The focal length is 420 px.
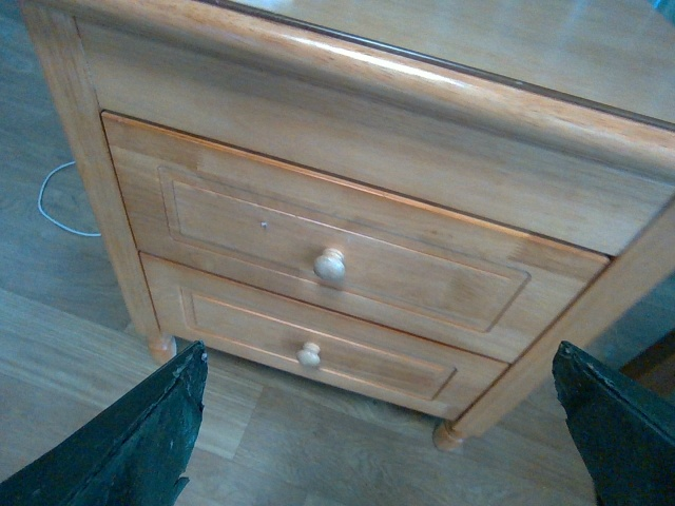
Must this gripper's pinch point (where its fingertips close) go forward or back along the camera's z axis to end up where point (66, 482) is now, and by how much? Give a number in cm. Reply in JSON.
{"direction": "back", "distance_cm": 4.1}

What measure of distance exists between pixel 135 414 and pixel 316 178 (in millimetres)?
236

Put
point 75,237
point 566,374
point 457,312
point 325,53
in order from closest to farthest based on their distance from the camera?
point 566,374, point 325,53, point 457,312, point 75,237

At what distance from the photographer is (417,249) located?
0.315 metres

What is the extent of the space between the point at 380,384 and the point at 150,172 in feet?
1.071

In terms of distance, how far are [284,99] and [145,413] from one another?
22.1 cm

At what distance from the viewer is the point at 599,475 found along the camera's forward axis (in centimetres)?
8.4

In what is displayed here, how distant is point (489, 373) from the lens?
41.1 centimetres

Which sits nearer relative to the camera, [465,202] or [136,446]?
[136,446]

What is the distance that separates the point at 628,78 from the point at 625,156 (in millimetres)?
67

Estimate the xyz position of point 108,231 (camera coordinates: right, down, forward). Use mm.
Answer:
(-217, -25, 393)

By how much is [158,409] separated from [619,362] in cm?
84.4

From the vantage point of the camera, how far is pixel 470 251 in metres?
0.305

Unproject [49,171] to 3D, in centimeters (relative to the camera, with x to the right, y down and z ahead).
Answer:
(-58.8, -17.7, 84.6)

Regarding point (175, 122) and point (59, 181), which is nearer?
point (175, 122)

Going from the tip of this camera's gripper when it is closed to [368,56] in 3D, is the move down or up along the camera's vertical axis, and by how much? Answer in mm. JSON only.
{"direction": "up", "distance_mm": 130}

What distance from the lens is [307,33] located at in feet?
0.734

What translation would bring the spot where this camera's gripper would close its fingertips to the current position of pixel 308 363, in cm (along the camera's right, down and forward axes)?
(-3.9, 8.9, 34.3)

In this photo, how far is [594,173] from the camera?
241 mm

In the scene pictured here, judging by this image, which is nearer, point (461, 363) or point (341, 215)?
point (341, 215)

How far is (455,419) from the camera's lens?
499mm

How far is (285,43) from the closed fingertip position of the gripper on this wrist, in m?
0.188

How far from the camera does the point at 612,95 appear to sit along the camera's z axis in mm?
230

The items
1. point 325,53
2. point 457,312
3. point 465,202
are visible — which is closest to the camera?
point 325,53

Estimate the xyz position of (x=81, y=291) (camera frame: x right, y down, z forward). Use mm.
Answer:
(-412, 54, 670)

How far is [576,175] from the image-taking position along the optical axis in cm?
24.5

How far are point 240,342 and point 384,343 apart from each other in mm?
178
